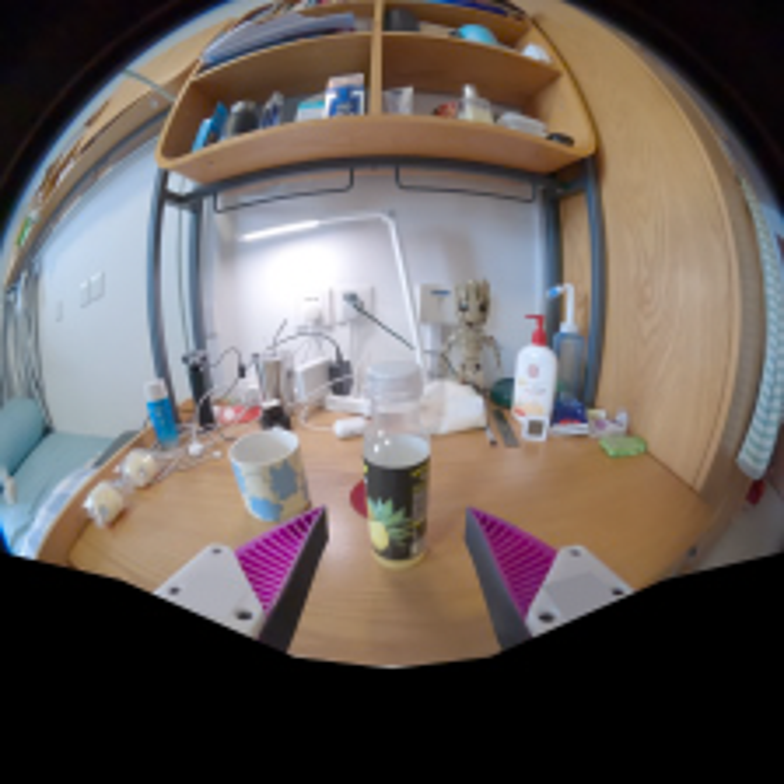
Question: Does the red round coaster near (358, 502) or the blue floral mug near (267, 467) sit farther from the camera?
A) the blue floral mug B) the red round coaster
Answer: B)

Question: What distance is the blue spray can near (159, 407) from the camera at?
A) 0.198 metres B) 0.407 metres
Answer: B)

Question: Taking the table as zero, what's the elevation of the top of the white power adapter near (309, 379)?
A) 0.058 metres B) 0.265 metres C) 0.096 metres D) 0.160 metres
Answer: C)

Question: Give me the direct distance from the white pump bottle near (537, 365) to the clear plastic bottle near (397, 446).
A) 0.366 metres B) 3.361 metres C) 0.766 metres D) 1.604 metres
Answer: A)

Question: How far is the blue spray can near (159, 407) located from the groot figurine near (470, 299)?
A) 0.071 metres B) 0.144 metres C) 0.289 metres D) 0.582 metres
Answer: D)

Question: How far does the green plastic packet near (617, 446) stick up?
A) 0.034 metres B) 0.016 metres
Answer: B)

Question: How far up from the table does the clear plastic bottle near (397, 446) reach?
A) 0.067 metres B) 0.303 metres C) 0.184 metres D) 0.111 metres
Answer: C)

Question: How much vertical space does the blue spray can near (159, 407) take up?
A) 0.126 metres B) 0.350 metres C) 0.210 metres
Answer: A)

